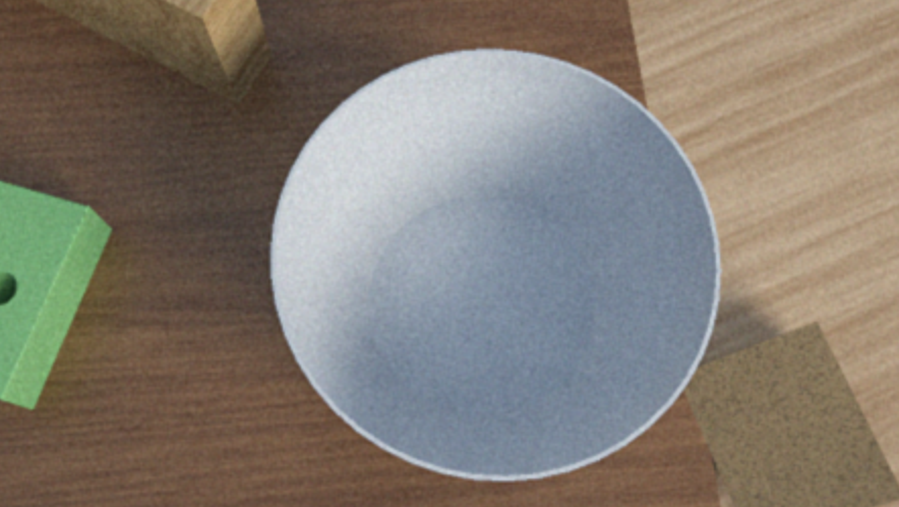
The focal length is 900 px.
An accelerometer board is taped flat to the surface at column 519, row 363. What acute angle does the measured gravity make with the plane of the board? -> 90 degrees.
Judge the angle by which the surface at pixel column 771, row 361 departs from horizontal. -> 25 degrees.
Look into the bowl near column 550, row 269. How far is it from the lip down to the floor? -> 7 cm.
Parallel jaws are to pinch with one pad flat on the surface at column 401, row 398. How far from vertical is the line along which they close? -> 59 degrees.
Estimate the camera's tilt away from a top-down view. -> 17 degrees.
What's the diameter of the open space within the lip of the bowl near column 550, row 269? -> 14 cm.
